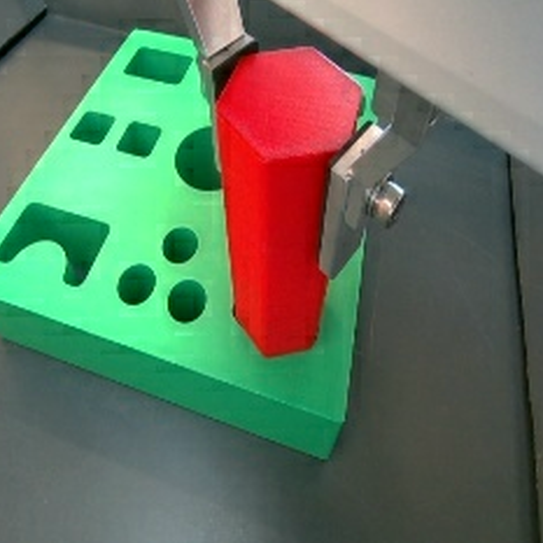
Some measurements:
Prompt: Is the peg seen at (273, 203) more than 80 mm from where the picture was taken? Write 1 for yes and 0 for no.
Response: 1

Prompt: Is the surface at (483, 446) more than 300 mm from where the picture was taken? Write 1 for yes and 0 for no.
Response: 0

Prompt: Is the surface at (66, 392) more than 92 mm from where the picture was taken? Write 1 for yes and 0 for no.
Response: 1

